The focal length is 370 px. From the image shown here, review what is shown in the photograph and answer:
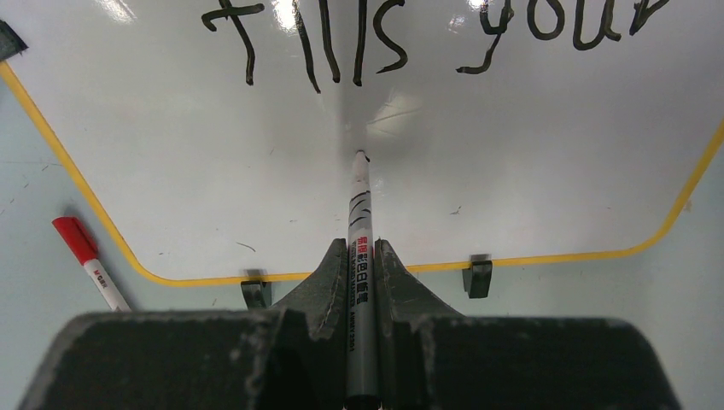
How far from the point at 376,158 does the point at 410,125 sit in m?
0.026

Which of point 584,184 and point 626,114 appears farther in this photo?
point 584,184

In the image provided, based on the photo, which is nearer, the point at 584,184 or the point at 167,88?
the point at 167,88

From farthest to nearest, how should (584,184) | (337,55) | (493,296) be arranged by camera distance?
(493,296) > (584,184) > (337,55)

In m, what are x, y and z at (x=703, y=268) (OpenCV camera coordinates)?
(0.247, 0.045, 0.265)

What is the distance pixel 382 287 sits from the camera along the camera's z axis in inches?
3.69

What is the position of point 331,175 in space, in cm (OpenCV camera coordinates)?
(-1.9, -1.8, 20.8)

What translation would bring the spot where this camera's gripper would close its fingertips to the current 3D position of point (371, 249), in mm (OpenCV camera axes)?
(3, -2, -23)

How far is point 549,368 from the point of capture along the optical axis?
0.031 meters

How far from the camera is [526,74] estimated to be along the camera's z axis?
17.6 cm

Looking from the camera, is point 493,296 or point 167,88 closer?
point 167,88

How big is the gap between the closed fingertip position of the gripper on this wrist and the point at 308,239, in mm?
93

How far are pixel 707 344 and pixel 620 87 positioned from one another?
0.687ft

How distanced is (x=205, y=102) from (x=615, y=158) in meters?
0.222

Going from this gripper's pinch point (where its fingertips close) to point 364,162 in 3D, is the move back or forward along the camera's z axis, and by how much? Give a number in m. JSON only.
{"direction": "forward", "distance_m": 0.038}

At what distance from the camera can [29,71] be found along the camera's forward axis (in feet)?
0.536

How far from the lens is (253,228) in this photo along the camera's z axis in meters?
0.228

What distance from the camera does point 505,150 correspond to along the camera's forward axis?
7.92 inches

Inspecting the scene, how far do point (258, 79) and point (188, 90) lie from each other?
3.4 centimetres

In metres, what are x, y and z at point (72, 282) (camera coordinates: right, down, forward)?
(-0.222, 0.057, 0.276)

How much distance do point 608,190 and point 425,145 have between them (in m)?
0.118

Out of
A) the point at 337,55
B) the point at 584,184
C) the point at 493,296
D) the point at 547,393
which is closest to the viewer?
the point at 547,393

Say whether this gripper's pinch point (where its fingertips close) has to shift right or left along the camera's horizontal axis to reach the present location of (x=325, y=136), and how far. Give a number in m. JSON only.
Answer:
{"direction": "left", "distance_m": 0.020}

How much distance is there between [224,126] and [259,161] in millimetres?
25

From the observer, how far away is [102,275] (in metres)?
0.270

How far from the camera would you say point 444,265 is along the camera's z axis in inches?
9.95

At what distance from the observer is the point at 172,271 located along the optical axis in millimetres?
247
